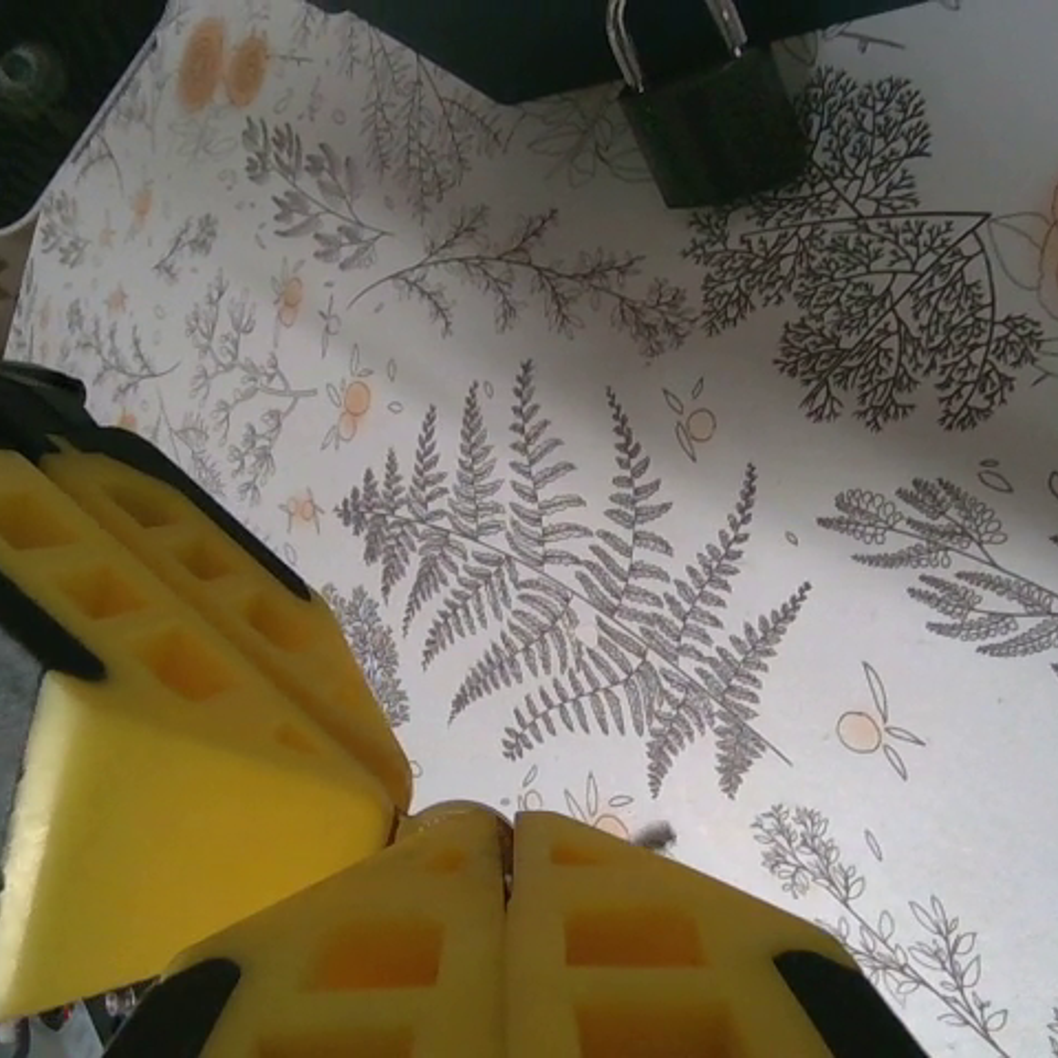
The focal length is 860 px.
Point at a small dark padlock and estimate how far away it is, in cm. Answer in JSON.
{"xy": [719, 133], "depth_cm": 17.4}
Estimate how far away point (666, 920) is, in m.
0.071
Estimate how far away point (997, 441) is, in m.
0.155
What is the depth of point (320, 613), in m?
0.120
